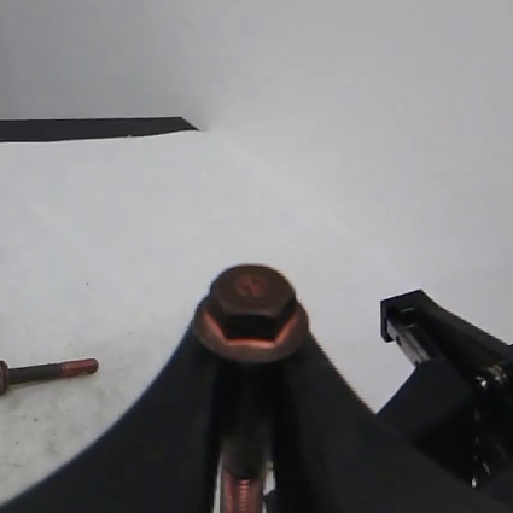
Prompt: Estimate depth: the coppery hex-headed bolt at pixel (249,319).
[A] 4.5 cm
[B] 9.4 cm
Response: [B] 9.4 cm

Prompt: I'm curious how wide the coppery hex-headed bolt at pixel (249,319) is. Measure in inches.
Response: 0.7 in

